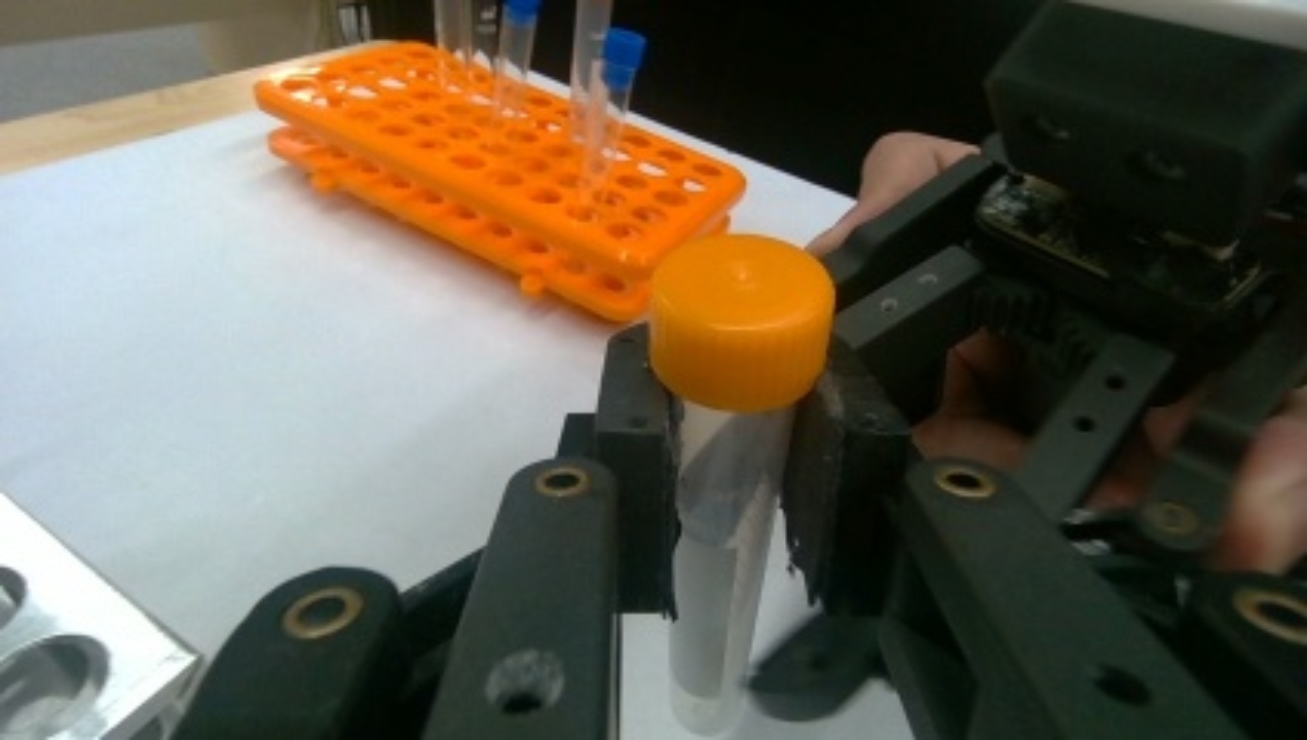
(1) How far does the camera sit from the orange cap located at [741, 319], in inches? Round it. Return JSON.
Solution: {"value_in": 3}
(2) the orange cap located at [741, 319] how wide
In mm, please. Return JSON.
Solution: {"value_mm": 24}
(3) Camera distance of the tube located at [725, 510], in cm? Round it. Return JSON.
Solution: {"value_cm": 9}
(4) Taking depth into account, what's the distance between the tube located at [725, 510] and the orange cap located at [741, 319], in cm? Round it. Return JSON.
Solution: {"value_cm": 3}
